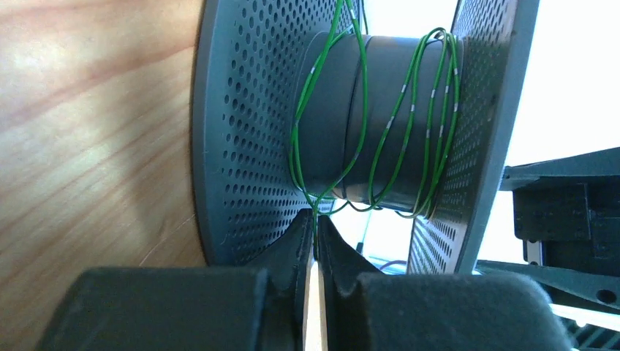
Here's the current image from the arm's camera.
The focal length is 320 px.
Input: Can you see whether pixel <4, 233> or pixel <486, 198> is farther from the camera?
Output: Pixel <486, 198>
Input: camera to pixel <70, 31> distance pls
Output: 4.5 cm
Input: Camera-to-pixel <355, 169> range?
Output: 14.1 cm
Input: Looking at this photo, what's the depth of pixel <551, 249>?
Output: 23.7 cm
